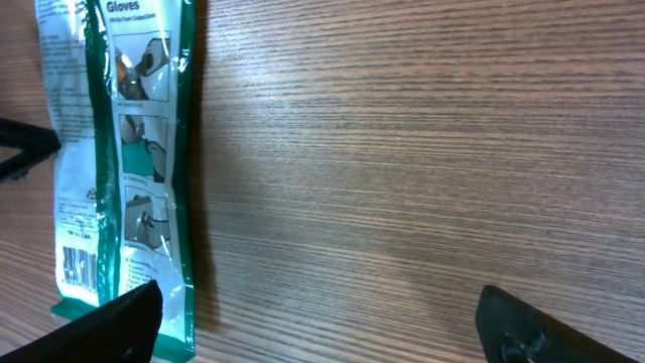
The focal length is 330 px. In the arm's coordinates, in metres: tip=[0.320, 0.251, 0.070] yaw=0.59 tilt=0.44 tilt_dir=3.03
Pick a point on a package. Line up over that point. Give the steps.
Package: at (115, 43)
Where the gripper would land: (373, 225)
Error right in the image ~ -0.163 m
Error up in the image ~ 0.103 m
Image right, in the arm's axes = (cos(yaw), sin(yaw)) = (cos(0.59), sin(0.59)) = (0.831, 0.556)
Image up, in the arm's axes = (-sin(yaw), cos(yaw)) = (-0.556, 0.831)
Move = error right * image right + error up * image up = -0.163 * (0.831, 0.556) + 0.103 * (-0.556, 0.831) = (-0.193, -0.005) m
Goal = tip + move = (0.320, 0.251) + (-0.193, -0.005) = (0.127, 0.246) m
Length of the move = sqrt((-0.193)**2 + (-0.005)**2) = 0.193 m
Lined up to begin with (within 0.02 m)? 0.193 >= 0.02, so no
